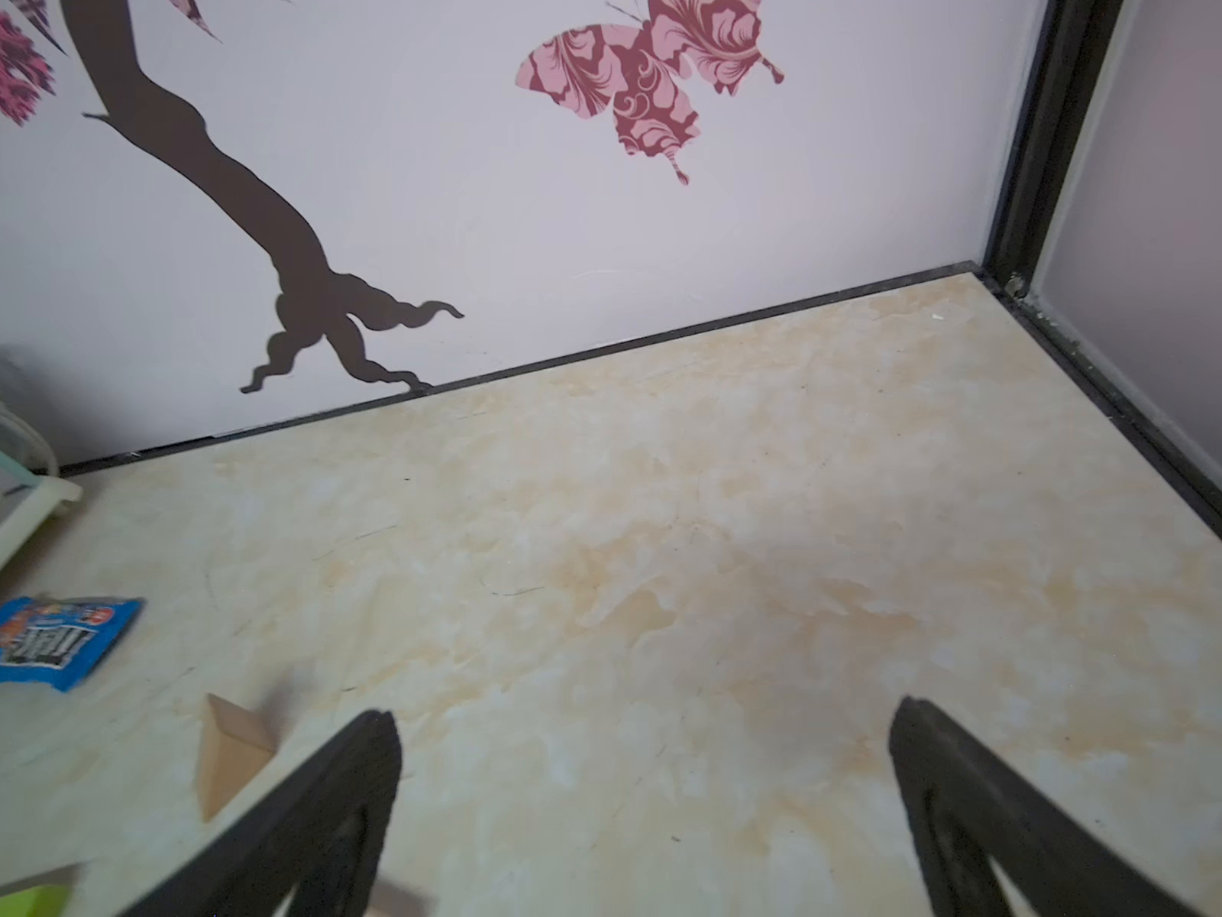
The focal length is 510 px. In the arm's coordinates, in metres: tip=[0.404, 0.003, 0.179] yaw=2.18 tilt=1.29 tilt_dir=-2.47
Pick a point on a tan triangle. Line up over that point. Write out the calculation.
Tan triangle: pixel (232, 750)
Where the gripper would land: (740, 898)
Gap right in the image ~ -0.259 m
Gap up in the image ~ 0.059 m
Image right, in the arm's axes = (cos(yaw), sin(yaw)) = (cos(2.18), sin(2.18)) = (-0.572, 0.820)
Image up, in the arm's axes = (-sin(yaw), cos(yaw)) = (-0.820, -0.572)
Move = gap right * image right + gap up * image up = -0.259 * (-0.572, 0.820) + 0.059 * (-0.820, -0.572) = (0.100, -0.246) m
Goal = tip + move = (0.404, 0.003) + (0.100, -0.246) = (0.504, -0.243) m
Distance to move = sqrt(0.100**2 + (-0.246)**2) = 0.266 m
Lined up before moving (within 0.02 m)? 0.266 >= 0.02, so no
